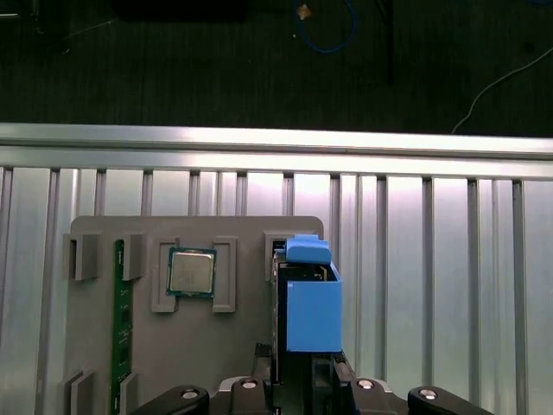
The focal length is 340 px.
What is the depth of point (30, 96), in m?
1.125
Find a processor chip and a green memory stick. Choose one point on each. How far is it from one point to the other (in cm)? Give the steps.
Processor chip: at (191, 273), depth ≈ 26.4 cm
Green memory stick: at (123, 319), depth ≈ 26.1 cm
Gap in the image plane ≈ 6.2 cm
Depth gap = 26.4 − 26.1 = 0.3 cm
Distance = √(gap in the image plane² + depth gap²) = √(6.2² + 0.3²) = 6.2 cm
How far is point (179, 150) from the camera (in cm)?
29.1
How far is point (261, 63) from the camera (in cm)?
113.0
